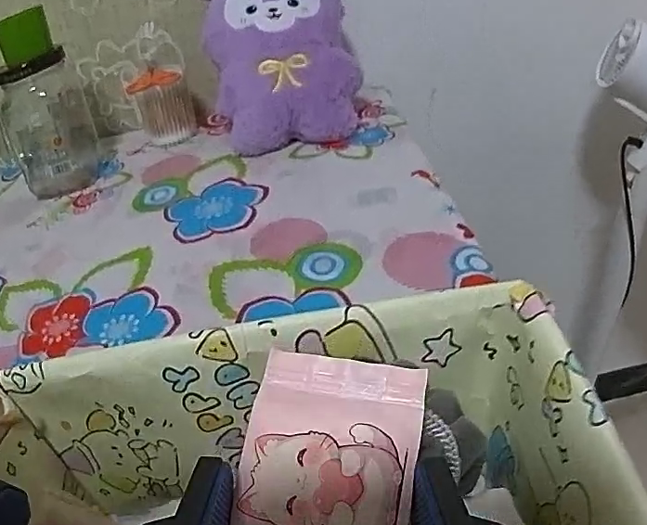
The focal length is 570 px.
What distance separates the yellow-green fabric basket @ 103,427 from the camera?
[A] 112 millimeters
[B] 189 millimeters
B

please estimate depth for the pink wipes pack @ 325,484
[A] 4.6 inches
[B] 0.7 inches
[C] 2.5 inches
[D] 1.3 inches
A

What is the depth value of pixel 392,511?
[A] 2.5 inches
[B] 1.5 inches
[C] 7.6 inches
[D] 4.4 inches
D

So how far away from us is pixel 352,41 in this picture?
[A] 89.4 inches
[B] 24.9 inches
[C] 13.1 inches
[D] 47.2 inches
B

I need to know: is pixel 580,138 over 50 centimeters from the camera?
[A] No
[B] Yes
B

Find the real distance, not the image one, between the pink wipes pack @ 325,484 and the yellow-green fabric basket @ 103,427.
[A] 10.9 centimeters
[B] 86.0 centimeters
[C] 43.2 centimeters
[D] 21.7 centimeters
A

